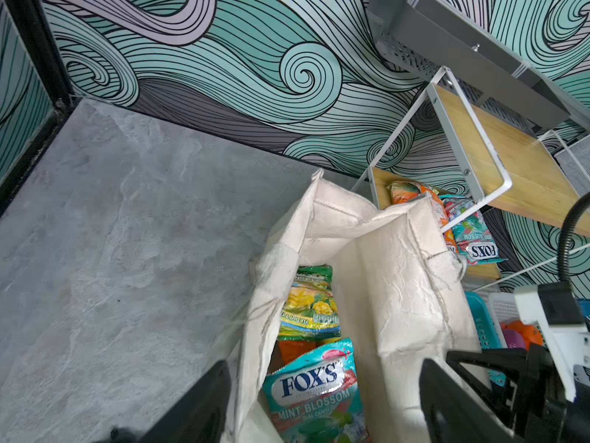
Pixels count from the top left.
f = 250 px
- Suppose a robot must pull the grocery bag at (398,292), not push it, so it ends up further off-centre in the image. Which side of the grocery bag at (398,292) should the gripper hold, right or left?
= right
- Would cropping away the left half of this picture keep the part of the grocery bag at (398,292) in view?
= yes
